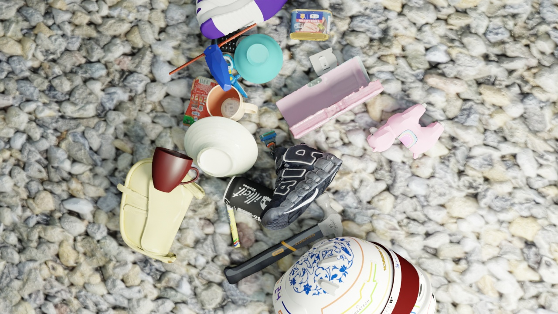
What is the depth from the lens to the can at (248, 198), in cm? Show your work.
Edges: (227, 186), (266, 205)
Physical span parallel to the image plane ≈ 10.5 cm
Span in pixels = √((266 - 227)² + (205 - 186)²) = 43 px
Focal length ≈ 400 px
Distance from the camera = focal length · physical span / span in pixels = 400 · 10.5 / 43 = 97.7 cm
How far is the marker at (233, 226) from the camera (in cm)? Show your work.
Edges: (229, 205), (237, 247)
Physical span parallel to the image plane ≈ 10.7 cm
Span in pixels = √((237 - 229)² + (247 - 205)²) = 43 px
Distance from the camera = focal length · physical span / span in pixels = 400 · 10.7 / 43 = 99.5 cm
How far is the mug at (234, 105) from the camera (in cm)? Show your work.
Edges: (206, 98), (257, 109)
Physical span parallel to the image plane ≈ 12.5 cm
Span in pixels = √((257 - 206)² + (109 - 98)²) = 52 px
Distance from the camera = focal length · physical span / span in pixels = 400 · 12.5 / 52 = 96.2 cm
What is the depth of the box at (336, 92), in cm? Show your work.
Edges: (290, 130), (379, 80)
Physical span parallel to the image plane ≈ 23.9 cm
Span in pixels = √((379 - 290)² + (130 - 80)²) = 102 px
Distance from the camera = focal length · physical span / span in pixels = 400 · 23.9 / 102 = 93.7 cm
